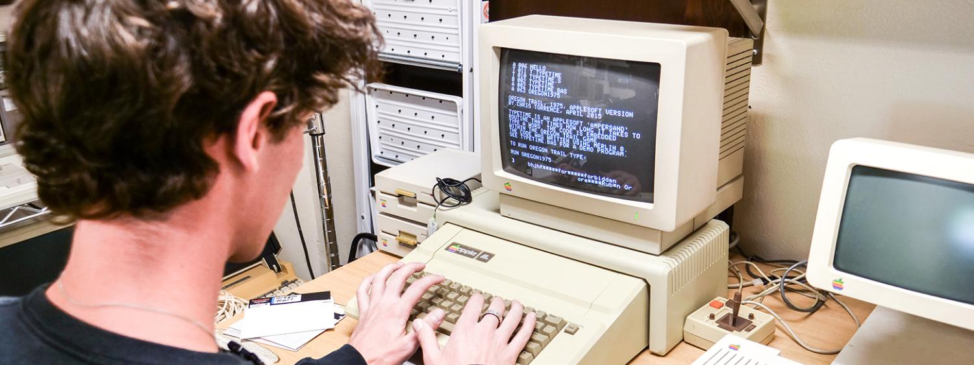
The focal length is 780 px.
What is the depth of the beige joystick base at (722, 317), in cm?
134.9
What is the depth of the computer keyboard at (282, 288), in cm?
229.5
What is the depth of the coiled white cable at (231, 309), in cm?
180.0
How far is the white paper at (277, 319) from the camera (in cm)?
142.7
